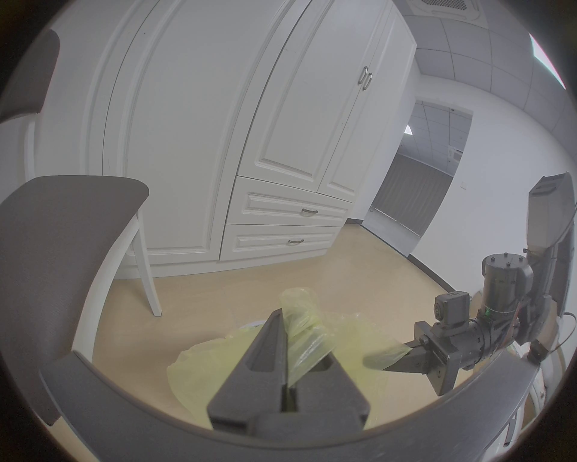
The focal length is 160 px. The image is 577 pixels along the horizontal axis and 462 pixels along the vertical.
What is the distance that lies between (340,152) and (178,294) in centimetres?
92.2

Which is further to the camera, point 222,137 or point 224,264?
point 224,264

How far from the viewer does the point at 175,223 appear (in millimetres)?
443

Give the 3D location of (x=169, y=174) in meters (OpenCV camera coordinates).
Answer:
(-0.333, -0.161, 0.356)

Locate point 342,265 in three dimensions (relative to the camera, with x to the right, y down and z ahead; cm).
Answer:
(41.3, 25.7, 114.3)

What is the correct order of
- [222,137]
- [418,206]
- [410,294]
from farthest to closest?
[418,206]
[410,294]
[222,137]

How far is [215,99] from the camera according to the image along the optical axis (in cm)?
31.1

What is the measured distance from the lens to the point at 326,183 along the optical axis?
0.736m

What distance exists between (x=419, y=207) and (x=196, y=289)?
634.7 centimetres

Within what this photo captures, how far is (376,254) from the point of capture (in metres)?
1.595

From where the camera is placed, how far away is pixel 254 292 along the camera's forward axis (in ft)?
2.148

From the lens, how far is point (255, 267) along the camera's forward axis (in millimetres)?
793

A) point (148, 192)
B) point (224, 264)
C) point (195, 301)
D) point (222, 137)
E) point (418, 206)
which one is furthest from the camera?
point (418, 206)

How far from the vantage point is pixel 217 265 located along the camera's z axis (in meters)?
0.647

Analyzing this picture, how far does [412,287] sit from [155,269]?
1.886m

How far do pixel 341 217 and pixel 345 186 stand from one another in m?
0.236

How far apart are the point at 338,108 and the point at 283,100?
0.263 metres

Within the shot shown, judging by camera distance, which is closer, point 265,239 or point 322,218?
point 265,239

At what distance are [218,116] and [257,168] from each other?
0.682 ft

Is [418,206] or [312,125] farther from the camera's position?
[418,206]

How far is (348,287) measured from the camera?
91.6cm

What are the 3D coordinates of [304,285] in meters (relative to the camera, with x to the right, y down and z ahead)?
(0.088, 0.290, 0.819)

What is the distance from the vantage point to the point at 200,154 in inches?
14.88
